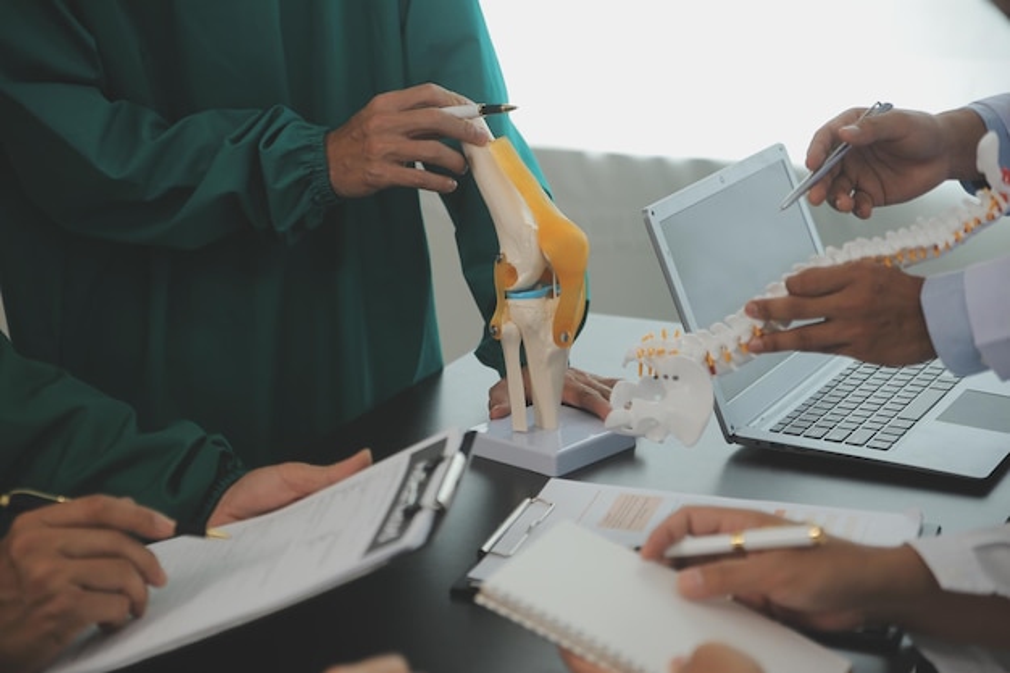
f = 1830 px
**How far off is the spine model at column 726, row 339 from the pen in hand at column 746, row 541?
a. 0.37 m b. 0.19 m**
b. 0.19 m

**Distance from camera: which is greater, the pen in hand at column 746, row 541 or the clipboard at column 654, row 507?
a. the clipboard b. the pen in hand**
a. the clipboard

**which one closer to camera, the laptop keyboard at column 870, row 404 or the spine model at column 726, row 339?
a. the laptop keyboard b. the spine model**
b. the spine model

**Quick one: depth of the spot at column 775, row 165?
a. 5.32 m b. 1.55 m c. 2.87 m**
b. 1.55 m

